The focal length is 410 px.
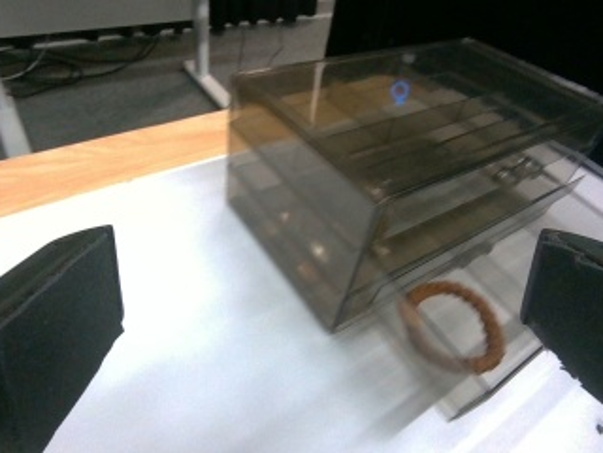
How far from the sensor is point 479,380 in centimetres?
17.2

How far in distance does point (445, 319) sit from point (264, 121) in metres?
0.17

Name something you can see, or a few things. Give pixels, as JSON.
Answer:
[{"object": "brown beaded bracelet", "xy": [453, 323]}]

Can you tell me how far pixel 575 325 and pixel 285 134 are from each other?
162 millimetres

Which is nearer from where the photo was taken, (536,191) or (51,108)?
(536,191)

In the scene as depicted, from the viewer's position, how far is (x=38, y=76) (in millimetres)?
1584

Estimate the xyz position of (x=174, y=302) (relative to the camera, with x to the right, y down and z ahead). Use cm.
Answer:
(-7.6, 4.6, 24.2)

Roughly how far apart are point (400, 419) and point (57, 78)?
1.86 m

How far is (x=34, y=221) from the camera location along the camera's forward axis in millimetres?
268

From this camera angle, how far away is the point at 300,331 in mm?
242

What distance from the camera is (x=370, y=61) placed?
0.957ft

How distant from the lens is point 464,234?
26.9 cm

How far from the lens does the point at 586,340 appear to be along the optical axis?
7.7 cm

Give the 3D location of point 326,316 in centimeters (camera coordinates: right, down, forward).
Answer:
(1.5, 5.2, 23.9)

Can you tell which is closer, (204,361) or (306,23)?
(204,361)

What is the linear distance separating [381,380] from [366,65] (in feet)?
0.68

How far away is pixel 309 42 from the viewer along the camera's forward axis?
2.21m

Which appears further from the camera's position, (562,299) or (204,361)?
(204,361)
